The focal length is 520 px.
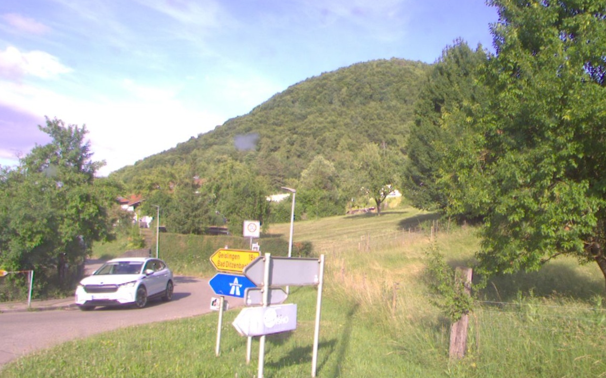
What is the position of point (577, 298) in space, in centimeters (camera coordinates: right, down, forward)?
(656, 249, 1149)

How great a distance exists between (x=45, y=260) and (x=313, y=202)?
5766 centimetres

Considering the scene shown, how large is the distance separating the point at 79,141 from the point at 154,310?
888cm

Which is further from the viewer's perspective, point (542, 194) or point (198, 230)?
point (198, 230)

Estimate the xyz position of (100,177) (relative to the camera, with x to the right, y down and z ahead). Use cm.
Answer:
(-807, -35, 2238)

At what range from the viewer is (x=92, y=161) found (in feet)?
74.9

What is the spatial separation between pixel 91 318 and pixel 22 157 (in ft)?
31.6

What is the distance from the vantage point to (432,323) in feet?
31.7

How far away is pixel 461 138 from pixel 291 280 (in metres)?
7.15

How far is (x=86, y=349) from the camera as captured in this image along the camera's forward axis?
8.14 meters

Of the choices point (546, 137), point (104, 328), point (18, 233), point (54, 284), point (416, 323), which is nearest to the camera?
point (416, 323)

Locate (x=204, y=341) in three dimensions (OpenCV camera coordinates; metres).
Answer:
(-1.76, 2.67, 9.48)

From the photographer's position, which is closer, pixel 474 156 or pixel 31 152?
pixel 474 156

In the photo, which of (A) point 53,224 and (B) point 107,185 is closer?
(A) point 53,224

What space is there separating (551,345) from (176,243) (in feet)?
117

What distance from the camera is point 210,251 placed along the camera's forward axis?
35450 mm

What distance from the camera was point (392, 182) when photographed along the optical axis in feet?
212

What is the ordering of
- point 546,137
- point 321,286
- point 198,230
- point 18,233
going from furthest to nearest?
point 198,230 > point 18,233 > point 546,137 > point 321,286

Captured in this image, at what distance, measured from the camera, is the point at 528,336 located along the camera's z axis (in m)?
8.10

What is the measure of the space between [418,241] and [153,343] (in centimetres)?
2522

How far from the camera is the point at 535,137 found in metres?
10.7

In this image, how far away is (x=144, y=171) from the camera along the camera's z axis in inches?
2576

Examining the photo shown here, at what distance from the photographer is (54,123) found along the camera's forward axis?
2150 cm
